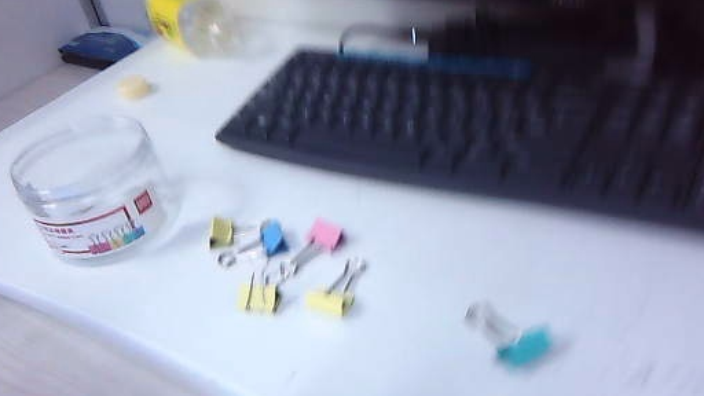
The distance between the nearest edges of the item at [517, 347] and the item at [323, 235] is 10.1 cm.
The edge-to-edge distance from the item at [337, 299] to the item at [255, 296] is 1.9 cm.
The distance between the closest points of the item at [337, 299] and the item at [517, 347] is 6.6 cm.
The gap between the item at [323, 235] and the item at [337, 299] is 1.5 cm.
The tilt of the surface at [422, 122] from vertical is 83°.
